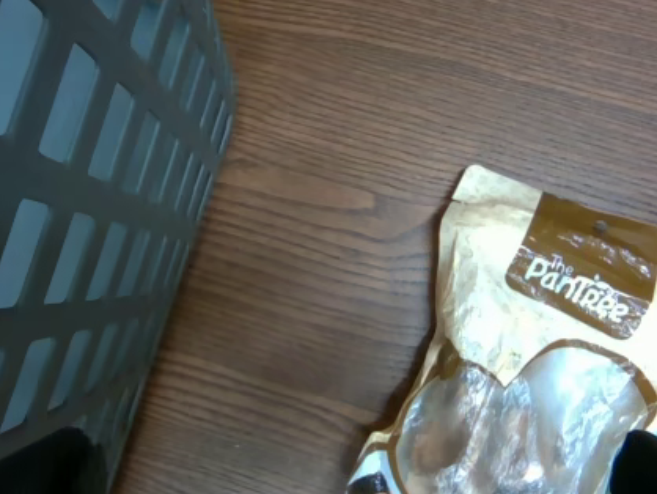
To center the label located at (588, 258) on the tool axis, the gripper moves 128 mm to the right and 34 mm down.
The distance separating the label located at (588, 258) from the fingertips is 215 mm.
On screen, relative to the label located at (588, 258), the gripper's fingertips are lower.
